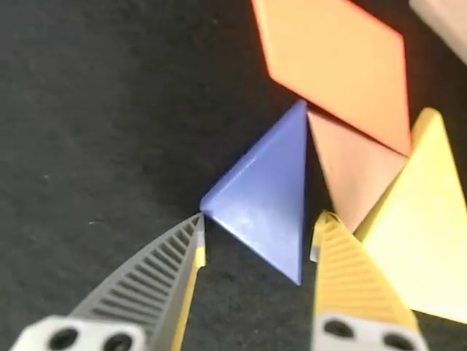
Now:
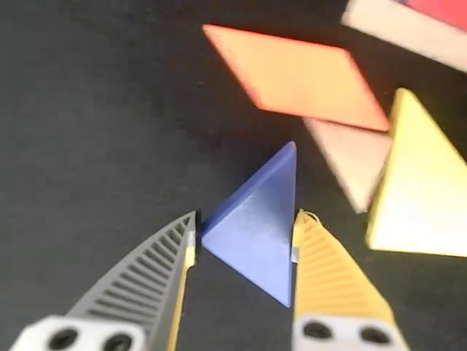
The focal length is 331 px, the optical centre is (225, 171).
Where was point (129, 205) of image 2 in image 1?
[10, 150]
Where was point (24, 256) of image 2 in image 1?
out of view
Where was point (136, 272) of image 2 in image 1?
on the gripper
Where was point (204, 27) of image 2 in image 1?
out of view
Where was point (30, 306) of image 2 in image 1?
out of view
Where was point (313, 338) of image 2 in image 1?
on the gripper
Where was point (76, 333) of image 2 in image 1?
on the gripper
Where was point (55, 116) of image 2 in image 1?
out of view
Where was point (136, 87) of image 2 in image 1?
out of view
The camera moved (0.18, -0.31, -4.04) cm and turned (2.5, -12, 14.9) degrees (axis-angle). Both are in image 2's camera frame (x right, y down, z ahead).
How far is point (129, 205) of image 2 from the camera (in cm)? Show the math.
Same point in image 1: (10, 150)
Lens distortion: small
With the camera's turn undone = (10, 150) rotated by (-2.5, 12, -14.9) degrees = (100, 208)
Shift in x = 100 − 129 = -29 px
Pixels from centre = 100 − 225 = -125 px
Depth = (focal length × move right − pixels from centre × move ahead) ÷ shift = (331 × 0.18 − (-125) × (-4.04)) ÷ (-29) = (59.58 − 505) ÷ (-29) = -445.42 ÷ (-29) = 15.4 cm
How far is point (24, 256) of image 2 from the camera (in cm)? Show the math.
Same point in image 1: out of view, so can't triangulate
Depth ≈ 17.9 cm
